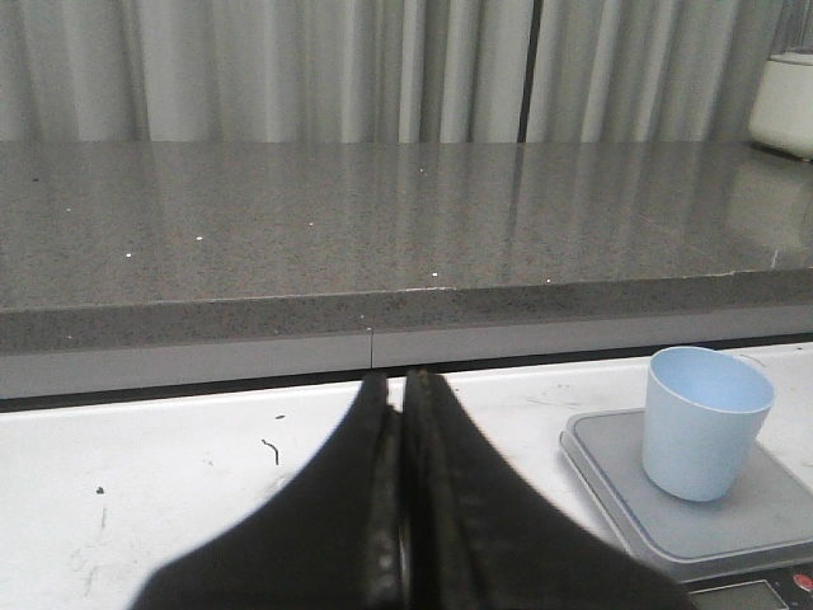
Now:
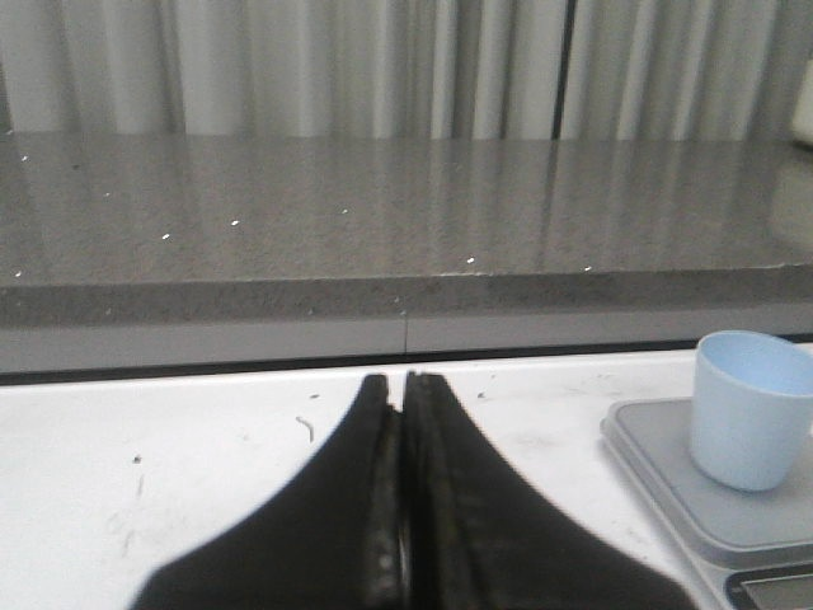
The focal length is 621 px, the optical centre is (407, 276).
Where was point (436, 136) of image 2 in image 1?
[404, 140]
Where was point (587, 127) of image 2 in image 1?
[553, 128]
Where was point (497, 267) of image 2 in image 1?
[460, 281]
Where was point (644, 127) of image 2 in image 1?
[609, 128]
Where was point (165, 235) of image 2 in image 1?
[128, 254]
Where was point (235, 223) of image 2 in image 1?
[200, 238]
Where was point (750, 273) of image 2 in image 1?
[704, 282]
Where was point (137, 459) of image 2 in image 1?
[100, 490]
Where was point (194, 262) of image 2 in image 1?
[158, 282]
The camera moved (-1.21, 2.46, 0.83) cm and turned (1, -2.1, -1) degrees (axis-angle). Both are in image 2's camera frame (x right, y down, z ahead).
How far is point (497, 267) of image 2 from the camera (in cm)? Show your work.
Same point in image 1: (460, 281)
Lens distortion: small
Corrected for the turn = (460, 281) rotated by (-1, 2.1, 1) degrees = (483, 293)
Shift in y = 293 - 267 = 26 px
Pixels from centre = 293 - 276 = 17 px
Depth = (focal length * move down - pixels from centre * move ahead) / shift = (621 * 2.46 - 17 * 0.83) / 26 = (1527.66 - 14.11) / 26 = 1513.55 / 26 = 58.2 cm
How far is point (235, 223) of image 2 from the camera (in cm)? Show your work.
Same point in image 1: (200, 238)
Lens distortion: small
Corrected for the turn = (200, 238) rotated by (-1, 2.1, 1) degrees = (226, 246)
Shift in y = 246 - 223 = 23 px
Pixels from centre = 246 - 276 = -30 px
Depth = (focal length * move down - pixels from centre * move ahead) / shift = (621 * 2.46 - (-30) * 0.83) / 23 = (1527.66 - (-24.9)) / 23 = 1552.56 / 23 = 67.5 cm
